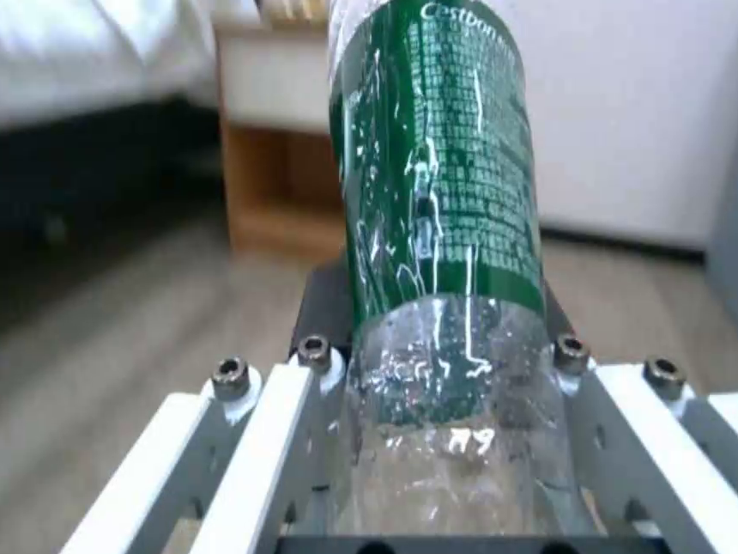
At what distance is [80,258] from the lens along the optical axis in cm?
105.9

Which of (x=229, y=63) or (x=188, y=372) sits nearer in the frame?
(x=188, y=372)

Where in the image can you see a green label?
[436, 203]

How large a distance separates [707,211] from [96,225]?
169.3 cm

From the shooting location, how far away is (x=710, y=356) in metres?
0.81

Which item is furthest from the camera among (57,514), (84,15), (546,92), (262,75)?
(546,92)

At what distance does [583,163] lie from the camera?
1.12 metres

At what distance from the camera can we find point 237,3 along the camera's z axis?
1.15 meters

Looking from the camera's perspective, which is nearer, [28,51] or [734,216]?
[28,51]

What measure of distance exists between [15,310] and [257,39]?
660mm

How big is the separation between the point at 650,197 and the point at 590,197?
0.15 meters

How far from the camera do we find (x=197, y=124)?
3.480 ft

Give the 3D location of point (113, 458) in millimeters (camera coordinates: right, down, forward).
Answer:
(-361, 192, 598)

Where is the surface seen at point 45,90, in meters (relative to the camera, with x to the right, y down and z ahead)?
(-0.506, -0.220, 0.657)

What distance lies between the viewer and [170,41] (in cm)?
79.1

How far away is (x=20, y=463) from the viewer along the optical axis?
0.59m

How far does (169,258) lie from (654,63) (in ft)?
4.18

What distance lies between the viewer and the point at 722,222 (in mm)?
995
